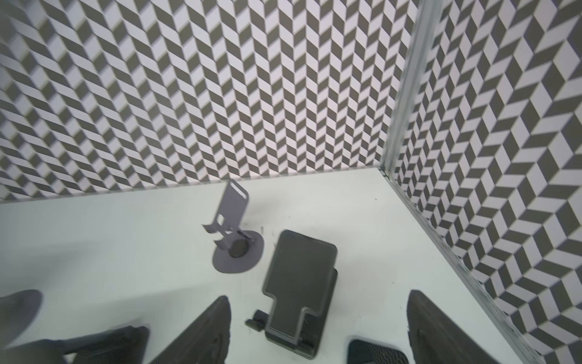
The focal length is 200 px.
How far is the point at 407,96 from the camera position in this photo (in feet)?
1.545

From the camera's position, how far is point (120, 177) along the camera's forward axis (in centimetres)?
46.2

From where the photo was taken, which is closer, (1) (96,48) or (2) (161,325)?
(2) (161,325)

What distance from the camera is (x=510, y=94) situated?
11.38 inches

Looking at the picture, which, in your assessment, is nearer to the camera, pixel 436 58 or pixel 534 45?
pixel 534 45

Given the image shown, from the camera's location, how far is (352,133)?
20.68 inches

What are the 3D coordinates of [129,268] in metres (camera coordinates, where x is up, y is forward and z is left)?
(-0.112, 0.317, 0.288)

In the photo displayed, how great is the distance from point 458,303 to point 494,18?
1.296 feet

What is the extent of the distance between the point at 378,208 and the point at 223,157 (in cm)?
37.7

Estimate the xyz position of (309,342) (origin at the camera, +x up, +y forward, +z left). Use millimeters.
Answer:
(-171, 245, 4)

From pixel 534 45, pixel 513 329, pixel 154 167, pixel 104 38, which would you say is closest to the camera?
pixel 534 45

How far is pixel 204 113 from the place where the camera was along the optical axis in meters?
0.427

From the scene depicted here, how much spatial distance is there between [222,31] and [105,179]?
408 mm

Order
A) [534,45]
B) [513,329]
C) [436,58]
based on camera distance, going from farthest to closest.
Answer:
1. [436,58]
2. [513,329]
3. [534,45]

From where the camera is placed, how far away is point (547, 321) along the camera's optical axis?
267mm

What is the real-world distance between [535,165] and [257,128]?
1.577ft

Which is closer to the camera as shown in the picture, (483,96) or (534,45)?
(534,45)

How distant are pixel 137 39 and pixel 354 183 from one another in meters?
0.483

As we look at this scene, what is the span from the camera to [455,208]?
1.315 feet

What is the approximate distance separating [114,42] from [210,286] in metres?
0.407

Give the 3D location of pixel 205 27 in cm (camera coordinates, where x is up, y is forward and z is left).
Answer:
(26.7, 34.9, 18.5)

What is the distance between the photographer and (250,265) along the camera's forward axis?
12.79 inches

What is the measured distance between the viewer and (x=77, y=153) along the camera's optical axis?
1.360 ft
